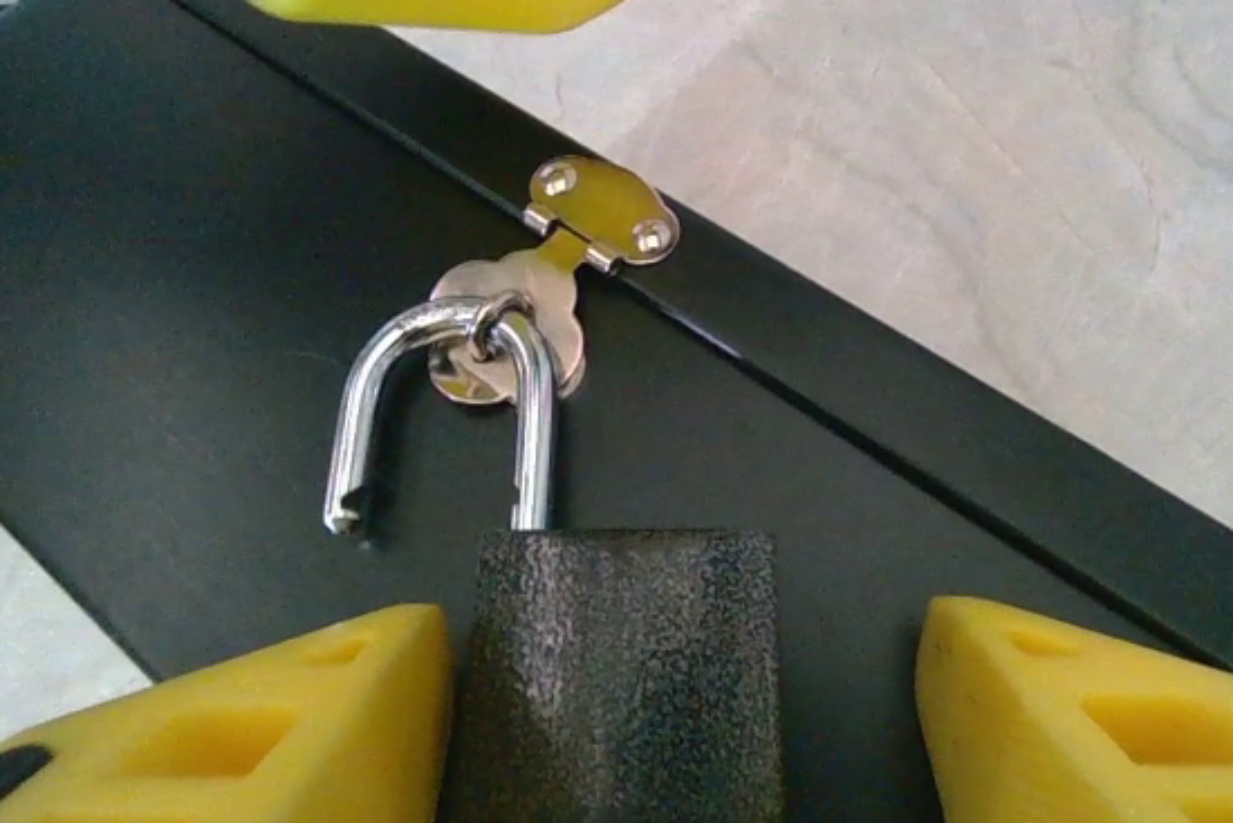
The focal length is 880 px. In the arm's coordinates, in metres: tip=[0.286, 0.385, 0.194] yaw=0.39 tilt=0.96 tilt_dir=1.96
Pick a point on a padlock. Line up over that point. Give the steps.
Padlock: at (615, 676)
Spot straight below the gripper: (685, 651)
Error right in the image: about -0.007 m
Error up in the image: about -0.004 m
Image right, in the arm's axes = (cos(yaw), sin(yaw)) = (cos(0.39), sin(0.39)) = (0.925, 0.380)
Image up, in the arm's axes = (-sin(yaw), cos(yaw)) = (-0.380, 0.925)
Move = error right * image right + error up * image up = -0.007 * (0.925, 0.380) + (-0.004) * (-0.380, 0.925) = (-0.005, -0.006) m
New position = tip + move = (0.286, 0.385) + (-0.005, -0.006) = (0.281, 0.379) m
Length of the move = sqrt((-0.005)^2 + (-0.006)^2) = 0.008 m
Already lined up (within 0.02 m)? 0.008 < 0.02, so yes
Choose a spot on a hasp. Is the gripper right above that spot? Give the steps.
Hasp: at (599, 207)
Spot straight below the gripper: (685, 651)
Error right in the image: about -0.012 m
Error up in the image: about 0.056 m
Image right, in the arm's axes = (cos(yaw), sin(yaw)) = (cos(0.39), sin(0.39)) = (0.925, 0.380)
Image up, in the arm's axes = (-sin(yaw), cos(yaw)) = (-0.380, 0.925)
Move = error right * image right + error up * image up = -0.012 * (0.925, 0.380) + 0.056 * (-0.380, 0.925) = (-0.032, 0.047) m
New position = tip + move = (0.286, 0.385) + (-0.032, 0.047) = (0.254, 0.432) m
Length of the move = sqrt((-0.032)^2 + 0.047^2) = 0.057 m
Lined up (within 0.02 m)? 0.057 >= 0.02, so no
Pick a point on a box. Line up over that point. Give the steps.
Box: at (189, 227)
Spot straight below the gripper: (685, 651)
Error right in the image: about -0.070 m
Error up in the image: about 0.058 m
Image right, in the arm's axes = (cos(yaw), sin(yaw)) = (cos(0.39), sin(0.39)) = (0.925, 0.380)
Image up, in the arm's axes = (-sin(yaw), cos(yaw)) = (-0.380, 0.925)
Move = error right * image right + error up * image up = -0.070 * (0.925, 0.380) + 0.058 * (-0.380, 0.925) = (-0.087, 0.027) m
New position = tip + move = (0.286, 0.385) + (-0.087, 0.027) = (0.199, 0.412) m
Length of the move = sqrt((-0.087)^2 + 0.027^2) = 0.091 m
Already lined up (within 0.02 m)? 0.091 >= 0.02, so no
